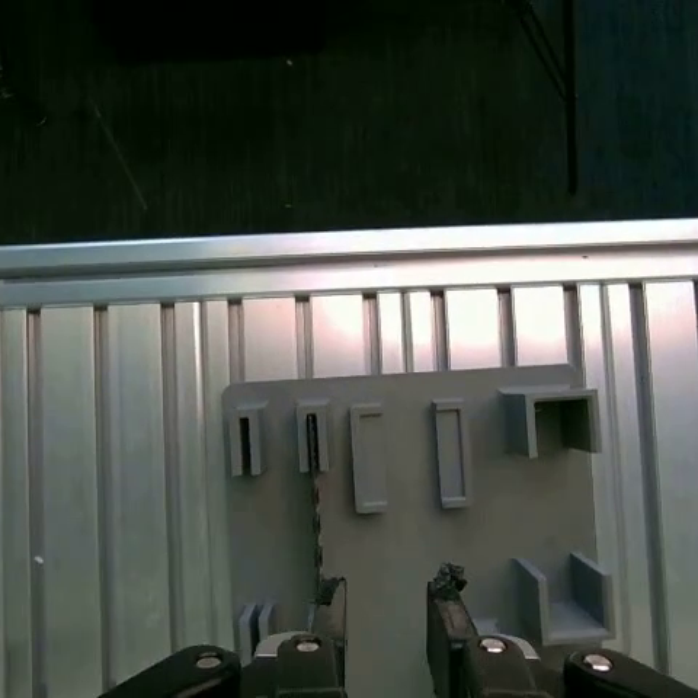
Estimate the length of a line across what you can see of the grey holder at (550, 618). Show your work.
Actual span ≈ 4.9 cm
Edges: (516, 603), (609, 595)
Span in pixels = √((609 - 516)² + (603 - 595)²) = 93 px
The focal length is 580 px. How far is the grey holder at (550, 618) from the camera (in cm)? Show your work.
Depth = focal length · actual span / span in pixels = 580 · 4.9 / 93 = 30.6 cm
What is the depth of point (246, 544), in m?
0.32
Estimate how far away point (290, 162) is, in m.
1.15
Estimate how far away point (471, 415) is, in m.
0.33
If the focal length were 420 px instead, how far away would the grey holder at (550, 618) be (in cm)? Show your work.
Depth = focal length · actual span / span in pixels = 420 · 4.9 / 93 = 22.1 cm
